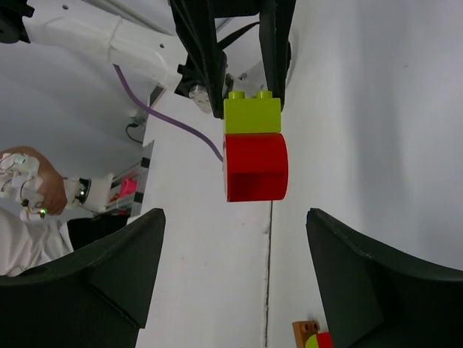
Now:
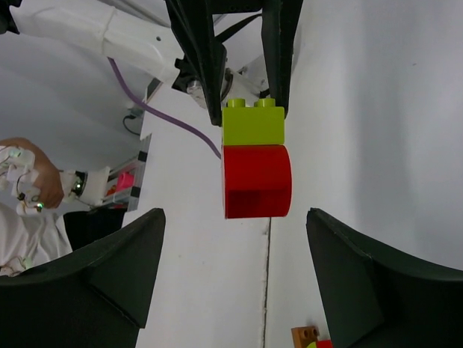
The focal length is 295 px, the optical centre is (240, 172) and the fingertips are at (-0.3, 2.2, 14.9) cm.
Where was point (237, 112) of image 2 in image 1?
[238, 103]
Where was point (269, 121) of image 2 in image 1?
[266, 111]
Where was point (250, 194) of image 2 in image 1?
[248, 178]
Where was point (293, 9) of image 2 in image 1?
[286, 8]
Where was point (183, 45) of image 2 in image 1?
[187, 45]
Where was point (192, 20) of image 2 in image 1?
[196, 21]
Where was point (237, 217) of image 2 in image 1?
[239, 200]
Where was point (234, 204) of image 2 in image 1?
[235, 187]
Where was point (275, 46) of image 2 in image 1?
[272, 44]
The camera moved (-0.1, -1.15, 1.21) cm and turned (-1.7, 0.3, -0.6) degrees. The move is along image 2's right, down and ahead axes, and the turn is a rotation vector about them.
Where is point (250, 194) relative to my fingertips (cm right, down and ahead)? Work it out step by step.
Match in image 1: (248, 178)
Lens distortion: small
Without the rotation = (248, 178) rotated by (1.7, -0.3, 0.6) degrees = (246, 169)
Shift in y = 169 − 194 = -25 px
Pixels from centre = 169 − 172 = -3 px
Depth = (focal length × move down − pixels from centre × move ahead) / shift = (295 × (-1.15) − (-3) × 1.21) / (-25) = (-339.25 − (-3.63)) / (-25) = -335.62 / (-25) = 13.4 cm
Right of the camera = (x − centre x) × depth / focal length = (250 − 240) × 13.4 / 295 = 0.5 cm
Down from the camera = (y − centre y) × depth / focal length = (194 − 172) × 13.4 / 295 = 1.0 cm
Offset = (right, down, depth) − fingertips = (0.5, 1.0, 13.4) − (-0.3, 2.2, 14.9) = (0.8, -1.2, -1.5) cm
Is that point where the fingertips would close? no
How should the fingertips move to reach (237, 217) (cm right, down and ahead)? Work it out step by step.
Match in image 1: (239, 200)
Lens distortion: small
Without the rotation = (239, 200) rotated by (1.7, -0.3, 0.6) degrees = (237, 191)
Shift in y = 191 − 217 = -26 px
Pixels from centre = 191 − 172 = 19 px
Depth = (focal length × move down − pixels from centre × move ahead) / shift = (295 × (-1.15) − 19 × 1.21) / (-26) = (-339.25 − 22.99) / (-26) = -362.24 / (-26) = 13.9 cm
Right of the camera = (x − centre x) × depth / focal length = (237 − 240) × 13.9 / 295 = -0.1 cm
Down from the camera = (y − centre y) × depth / focal length = (217 − 172) × 13.9 / 295 = 2.1 cm
Offset = (right, down, depth) − fingertips = (-0.1, 2.1, 13.9) − (-0.3, 2.2, 14.9) = (0.2, -0.1, -1.0) cm
Is that point where the fingertips would close? yes
